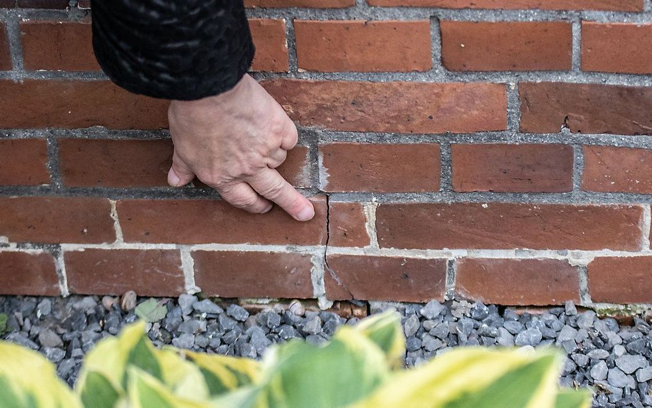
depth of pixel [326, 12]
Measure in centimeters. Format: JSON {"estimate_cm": 64.3}
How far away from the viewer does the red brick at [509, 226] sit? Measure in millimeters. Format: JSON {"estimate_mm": 698}
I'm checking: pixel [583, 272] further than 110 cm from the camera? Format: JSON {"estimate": false}
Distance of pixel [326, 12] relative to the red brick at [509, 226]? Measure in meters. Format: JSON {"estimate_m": 0.225}
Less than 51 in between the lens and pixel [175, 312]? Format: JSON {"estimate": true}
